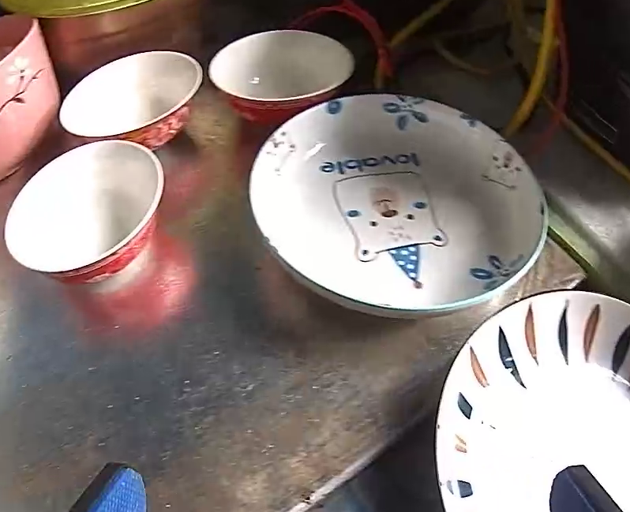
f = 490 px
Give the depth of the spot at pixel 201,300 relative to the camera. Roughly is fine. -> In camera coordinates, the spot at pixel 201,300 has a depth of 29 cm.
Tell me the distance between the spot at pixel 457,127 and the bear-print plate at 398,203. Roughly is fine. -> A straight line from the spot at pixel 457,127 to the bear-print plate at 398,203 would be 8 cm long.
What's the depth to the spot at pixel 152,486? Roughly is fine. -> From the viewpoint of this photo, the spot at pixel 152,486 is 22 cm away.
